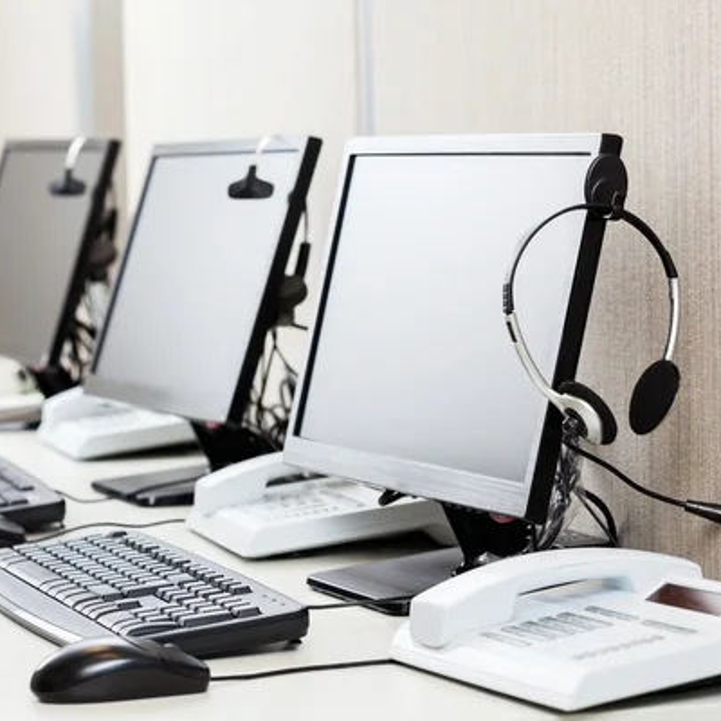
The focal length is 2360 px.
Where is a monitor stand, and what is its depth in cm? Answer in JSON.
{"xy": [437, 559], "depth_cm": 214.4}
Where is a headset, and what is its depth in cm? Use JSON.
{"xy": [651, 379], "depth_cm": 193.1}
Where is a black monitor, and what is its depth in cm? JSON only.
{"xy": [446, 318], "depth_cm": 208.1}
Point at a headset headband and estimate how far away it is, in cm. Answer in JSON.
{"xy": [604, 215], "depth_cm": 193.2}
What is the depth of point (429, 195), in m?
2.127
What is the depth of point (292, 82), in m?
2.876
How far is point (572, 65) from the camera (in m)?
2.169
